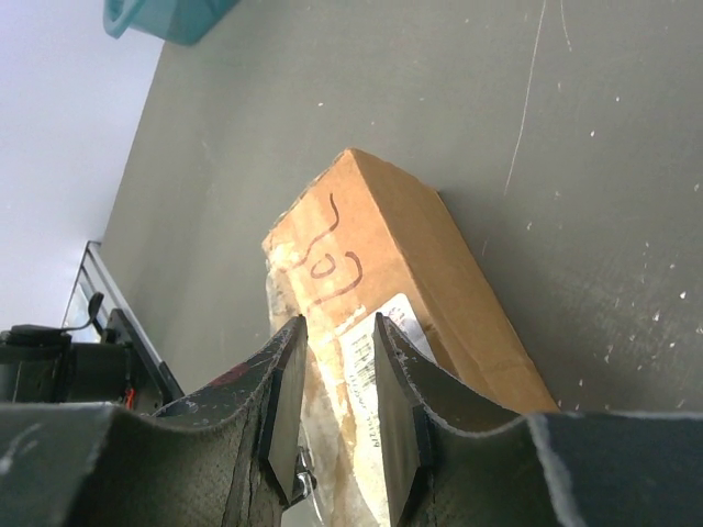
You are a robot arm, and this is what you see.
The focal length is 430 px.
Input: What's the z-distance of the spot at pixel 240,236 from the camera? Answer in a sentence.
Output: In camera coordinates, the spot at pixel 240,236 has a depth of 0.379 m.
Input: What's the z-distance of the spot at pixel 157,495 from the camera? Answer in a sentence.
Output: In camera coordinates, the spot at pixel 157,495 has a depth of 0.039 m.
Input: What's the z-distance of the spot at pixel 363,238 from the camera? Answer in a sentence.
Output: In camera coordinates, the spot at pixel 363,238 has a depth of 0.174 m.
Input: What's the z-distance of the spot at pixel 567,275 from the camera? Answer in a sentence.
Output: In camera coordinates, the spot at pixel 567,275 has a depth of 0.188 m.
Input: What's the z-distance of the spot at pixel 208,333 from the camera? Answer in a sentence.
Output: In camera coordinates, the spot at pixel 208,333 has a depth of 0.392 m.
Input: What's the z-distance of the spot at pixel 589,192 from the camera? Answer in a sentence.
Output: In camera coordinates, the spot at pixel 589,192 has a depth of 0.187 m.
